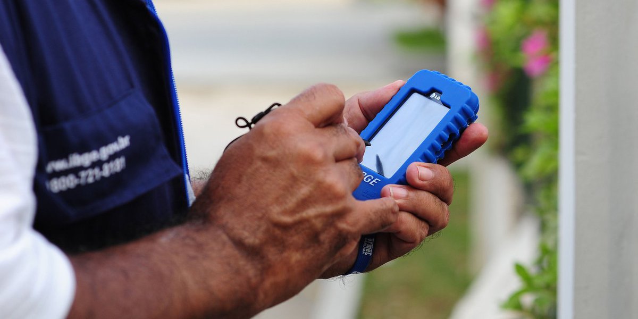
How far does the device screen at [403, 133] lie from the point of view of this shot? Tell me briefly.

0.656 metres or so.

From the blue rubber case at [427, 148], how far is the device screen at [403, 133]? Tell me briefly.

0.023 metres or so.

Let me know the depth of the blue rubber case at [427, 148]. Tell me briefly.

About 0.639 metres.

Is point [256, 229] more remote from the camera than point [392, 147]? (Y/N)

N

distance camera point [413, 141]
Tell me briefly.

0.648 metres, roughly.

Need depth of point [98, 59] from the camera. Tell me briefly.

Close to 0.551 metres.

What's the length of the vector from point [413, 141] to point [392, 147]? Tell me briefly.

Estimated: 0.014 metres.

